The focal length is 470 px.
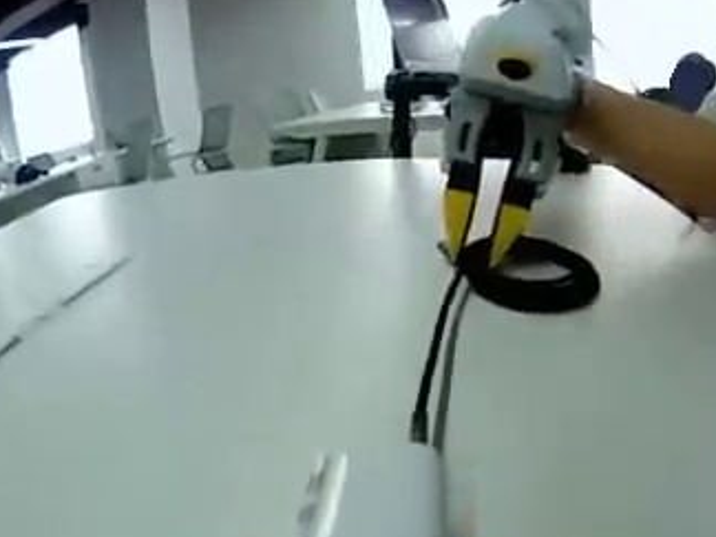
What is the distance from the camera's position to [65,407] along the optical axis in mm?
202

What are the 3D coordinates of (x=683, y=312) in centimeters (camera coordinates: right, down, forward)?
(20.5, 2.0, 24.1)

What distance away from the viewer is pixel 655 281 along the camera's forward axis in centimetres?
28.4

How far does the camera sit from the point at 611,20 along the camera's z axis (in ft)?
12.232

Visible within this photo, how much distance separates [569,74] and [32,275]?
21.32 inches

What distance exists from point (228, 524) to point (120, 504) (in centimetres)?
4.7

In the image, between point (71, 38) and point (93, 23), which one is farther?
point (71, 38)

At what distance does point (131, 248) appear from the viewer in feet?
1.498

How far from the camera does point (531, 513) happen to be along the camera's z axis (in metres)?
0.129

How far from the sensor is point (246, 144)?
4695 mm

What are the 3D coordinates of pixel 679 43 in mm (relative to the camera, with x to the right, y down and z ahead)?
(3225, -2458, 3517)

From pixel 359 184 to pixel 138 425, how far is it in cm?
48.6

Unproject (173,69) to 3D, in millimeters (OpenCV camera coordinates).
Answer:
(-1812, -2053, 4131)

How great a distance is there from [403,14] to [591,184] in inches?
20.54

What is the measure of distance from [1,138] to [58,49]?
5.914 feet

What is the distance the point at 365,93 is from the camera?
188.36 inches

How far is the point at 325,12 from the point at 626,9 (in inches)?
123.69

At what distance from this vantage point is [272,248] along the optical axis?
0.400 meters

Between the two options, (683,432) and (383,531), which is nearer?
(383,531)

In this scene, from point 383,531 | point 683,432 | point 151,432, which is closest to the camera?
point 383,531

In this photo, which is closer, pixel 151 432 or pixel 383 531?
pixel 383 531

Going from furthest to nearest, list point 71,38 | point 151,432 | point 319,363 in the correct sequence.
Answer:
point 71,38
point 319,363
point 151,432

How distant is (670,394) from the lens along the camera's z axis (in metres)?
0.173
